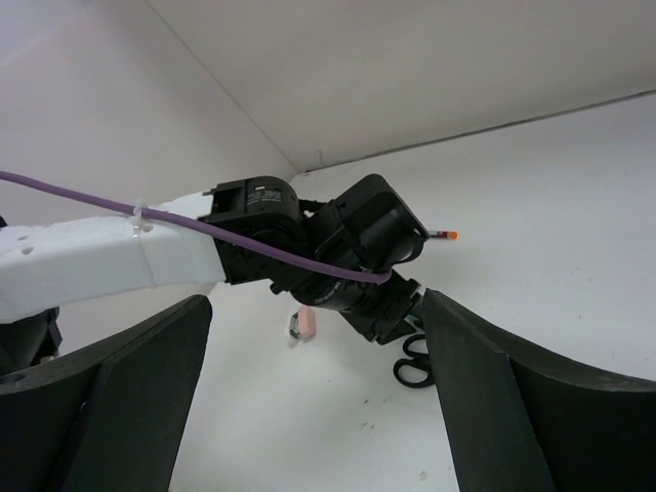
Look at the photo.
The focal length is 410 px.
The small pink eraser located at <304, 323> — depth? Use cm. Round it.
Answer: Depth: 60 centimetres.
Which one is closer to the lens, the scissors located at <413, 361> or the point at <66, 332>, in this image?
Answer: The scissors located at <413, 361> is closer to the camera.
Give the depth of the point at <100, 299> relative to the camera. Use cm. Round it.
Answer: The depth is 79 centimetres.
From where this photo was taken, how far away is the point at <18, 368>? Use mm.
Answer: 313 millimetres or so.
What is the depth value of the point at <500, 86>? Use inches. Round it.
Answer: About 25 inches from the camera.
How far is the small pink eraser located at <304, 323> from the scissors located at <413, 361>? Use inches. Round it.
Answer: About 8 inches, straight-line.
